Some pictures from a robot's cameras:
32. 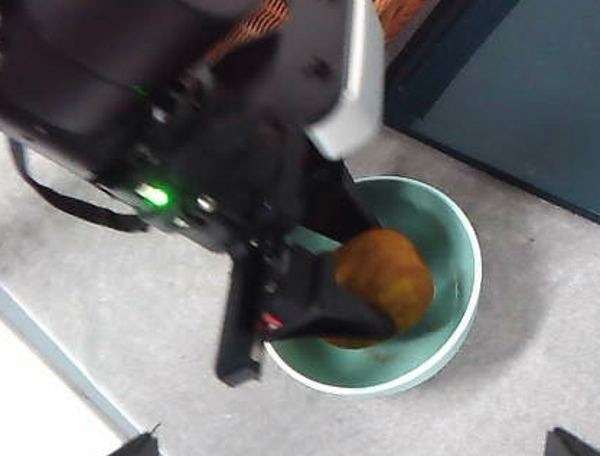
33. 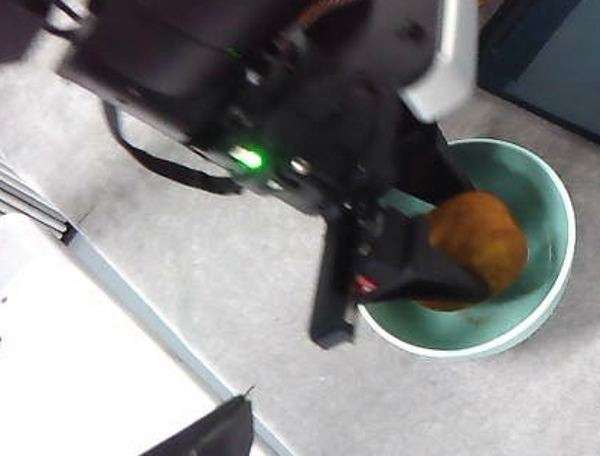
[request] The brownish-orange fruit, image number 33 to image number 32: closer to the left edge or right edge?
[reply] left edge
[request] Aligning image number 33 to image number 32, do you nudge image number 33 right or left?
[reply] left
